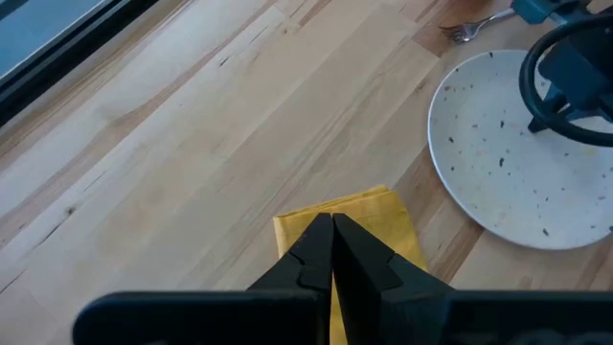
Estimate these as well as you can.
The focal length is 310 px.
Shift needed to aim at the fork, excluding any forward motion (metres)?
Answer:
0.158 right / 0.088 up
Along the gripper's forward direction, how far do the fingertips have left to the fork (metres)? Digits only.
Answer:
0.279
